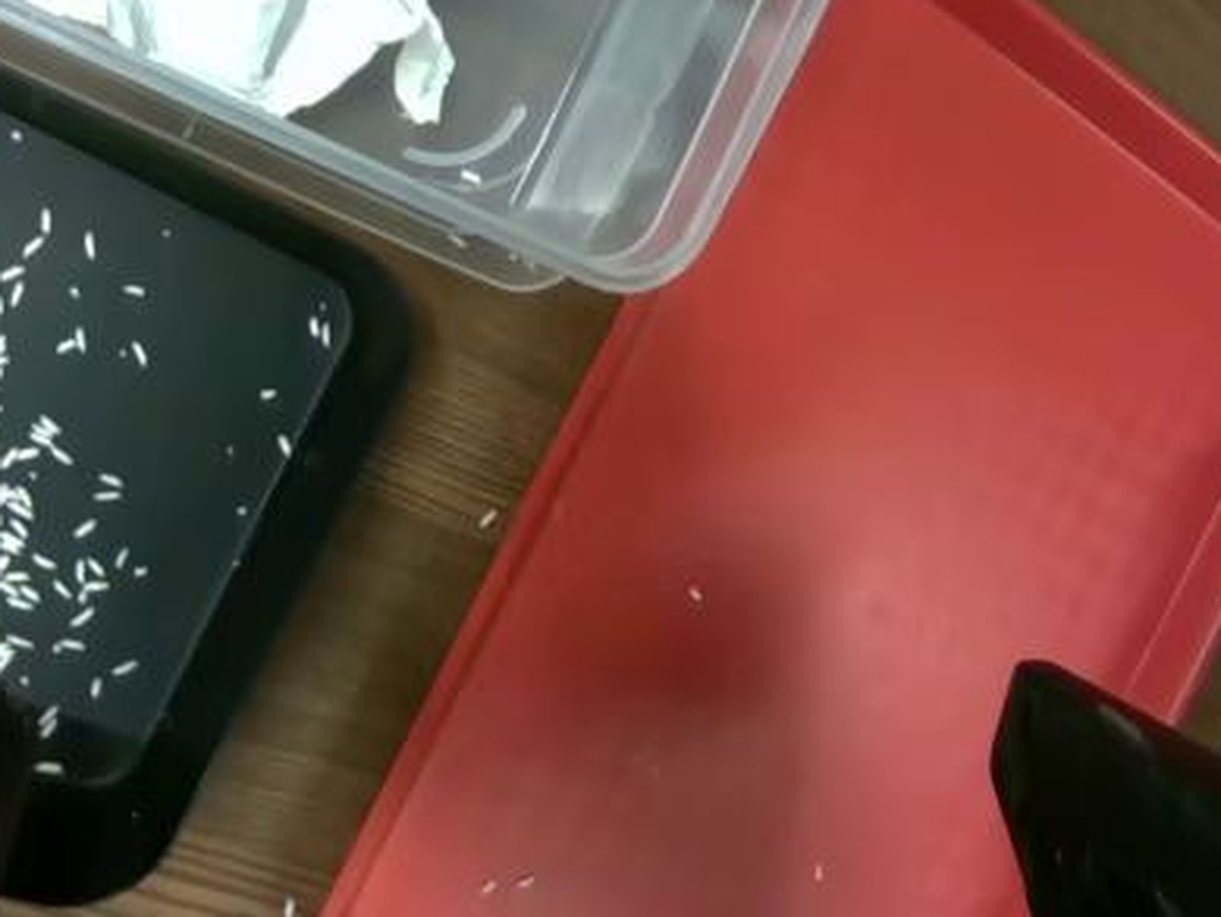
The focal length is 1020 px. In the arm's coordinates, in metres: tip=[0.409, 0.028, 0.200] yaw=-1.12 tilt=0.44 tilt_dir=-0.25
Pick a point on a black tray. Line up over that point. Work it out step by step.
Black tray: pixel (268, 315)
Spot straight below the gripper: (295, 384)
Gap right in the picture: about -0.008 m
Gap up in the picture: about 0.020 m
Picture right, in the arm's axes = (cos(yaw), sin(yaw)) = (cos(-1.12), sin(-1.12)) = (0.436, -0.900)
Picture up, in the arm's axes = (-sin(yaw), cos(yaw)) = (0.900, 0.436)
Move = gap right * picture right + gap up * picture up = -0.008 * (0.436, -0.900) + 0.020 * (0.900, 0.436) = (0.015, 0.016) m
Goal = tip + move = (0.409, 0.028) + (0.015, 0.016) = (0.424, 0.044) m
Length of the move = sqrt(0.015^2 + 0.016^2) = 0.022 m
Lined up before the move (within 0.02 m)? 0.022 >= 0.02, so no
